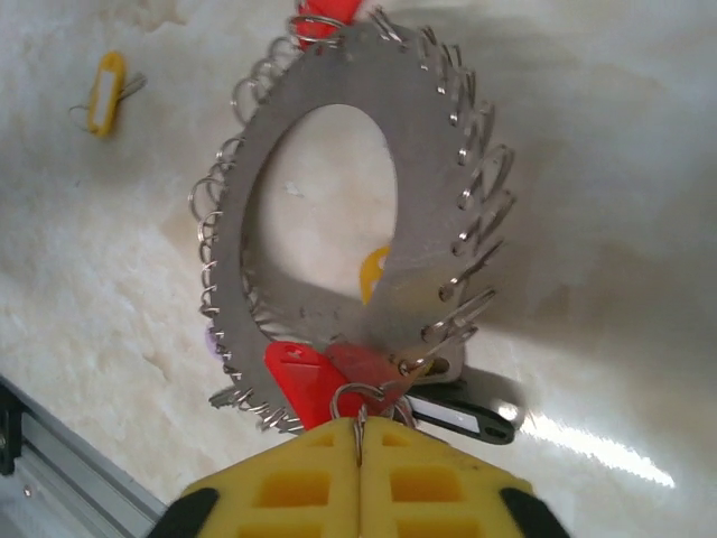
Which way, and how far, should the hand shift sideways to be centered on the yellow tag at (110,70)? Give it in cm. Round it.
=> left 14 cm
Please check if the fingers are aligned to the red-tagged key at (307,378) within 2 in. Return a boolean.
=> true
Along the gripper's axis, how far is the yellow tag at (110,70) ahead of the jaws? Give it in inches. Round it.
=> 8 in
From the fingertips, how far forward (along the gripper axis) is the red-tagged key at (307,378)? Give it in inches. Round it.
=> 1 in
